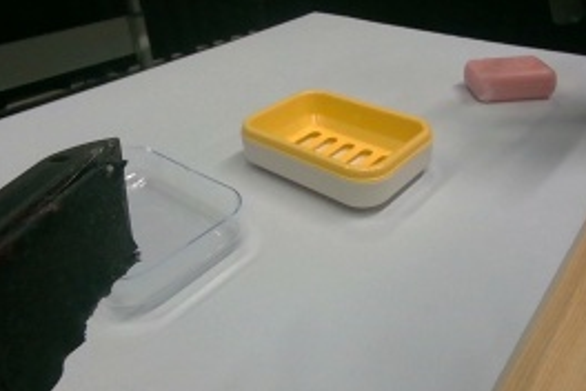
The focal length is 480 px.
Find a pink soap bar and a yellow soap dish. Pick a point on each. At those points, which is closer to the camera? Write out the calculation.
Pink soap bar: pixel (504, 78), depth ≈ 46.0 cm
Yellow soap dish: pixel (347, 147), depth ≈ 38.8 cm
Compare the depths: 38.8 < 46.0
Answer: yellow soap dish
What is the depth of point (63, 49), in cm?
184.3
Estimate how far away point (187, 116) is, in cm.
47.3
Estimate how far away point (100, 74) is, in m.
2.082
